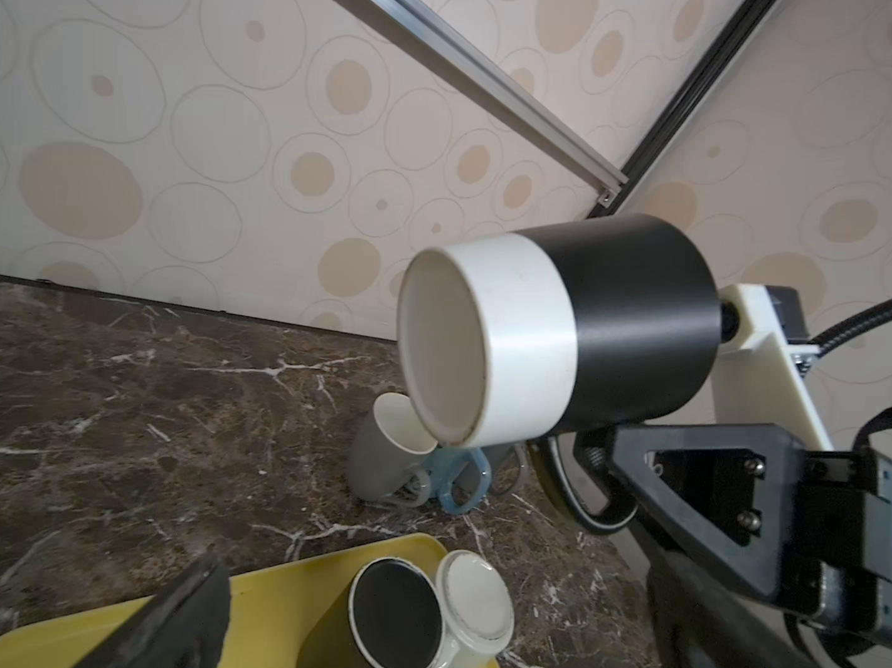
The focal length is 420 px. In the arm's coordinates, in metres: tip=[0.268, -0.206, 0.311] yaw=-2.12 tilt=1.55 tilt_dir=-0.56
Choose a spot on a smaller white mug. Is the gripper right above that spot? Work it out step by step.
Smaller white mug: pixel (471, 589)
Spot straight below the gripper: below the image
Gap right in the image: about 0.168 m
Gap up in the image: about 0.173 m
Image right, in the arm's axes = (cos(yaw), sin(yaw)) = (cos(-2.12), sin(-2.12)) = (-0.522, -0.853)
Image up, in the arm's axes = (-sin(yaw), cos(yaw)) = (0.853, -0.522)
Move = gap right * image right + gap up * image up = 0.168 * (-0.522, -0.853) + 0.173 * (0.853, -0.522) = (0.060, -0.234) m
Goal = tip + move = (0.268, -0.206) + (0.060, -0.234) = (0.328, -0.440) m
Distance to move = sqrt(0.060^2 + (-0.234)^2) = 0.242 m
Lined up (within 0.02 m)? 0.242 >= 0.02, so no
